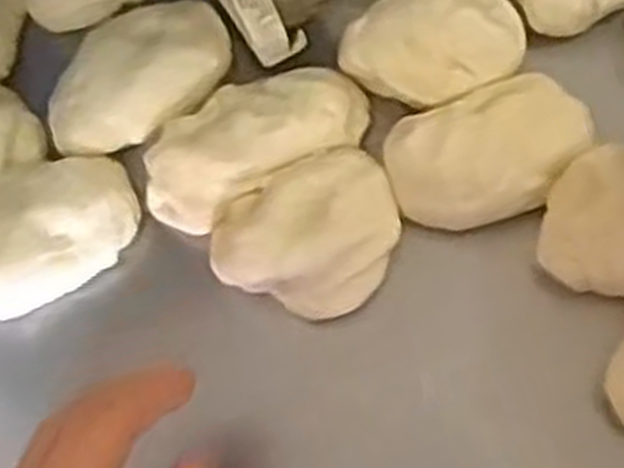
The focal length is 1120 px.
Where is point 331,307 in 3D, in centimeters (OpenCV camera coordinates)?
(0.9, 3.3, 50.6)

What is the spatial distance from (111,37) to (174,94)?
0.041m

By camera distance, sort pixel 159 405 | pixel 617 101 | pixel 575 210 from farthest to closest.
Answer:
pixel 617 101 → pixel 575 210 → pixel 159 405

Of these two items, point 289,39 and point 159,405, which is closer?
point 159,405

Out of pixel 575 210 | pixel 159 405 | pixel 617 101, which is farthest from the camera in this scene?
pixel 617 101

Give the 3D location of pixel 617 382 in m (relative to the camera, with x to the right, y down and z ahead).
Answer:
(0.131, 0.064, 0.472)

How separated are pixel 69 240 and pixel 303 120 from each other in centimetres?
11.6

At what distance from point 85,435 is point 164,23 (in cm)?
21.6

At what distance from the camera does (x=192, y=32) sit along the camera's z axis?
52.4 cm

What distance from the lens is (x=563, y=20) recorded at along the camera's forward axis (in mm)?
519

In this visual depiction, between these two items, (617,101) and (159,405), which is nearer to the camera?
(159,405)

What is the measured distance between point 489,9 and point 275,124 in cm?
11.0

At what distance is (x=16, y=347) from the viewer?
1.754 feet

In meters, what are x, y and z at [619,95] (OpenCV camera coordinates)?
(0.149, -0.067, 0.531)

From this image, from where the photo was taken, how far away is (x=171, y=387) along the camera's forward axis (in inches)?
15.79

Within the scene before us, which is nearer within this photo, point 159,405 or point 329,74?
point 159,405

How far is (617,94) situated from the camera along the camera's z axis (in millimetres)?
531

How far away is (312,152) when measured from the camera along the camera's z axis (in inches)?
19.92

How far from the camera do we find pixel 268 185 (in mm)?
509

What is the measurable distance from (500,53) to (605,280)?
0.114 metres

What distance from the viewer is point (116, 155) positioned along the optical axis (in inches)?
20.99

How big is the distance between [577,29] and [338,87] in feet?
0.386

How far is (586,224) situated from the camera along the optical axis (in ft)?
1.579
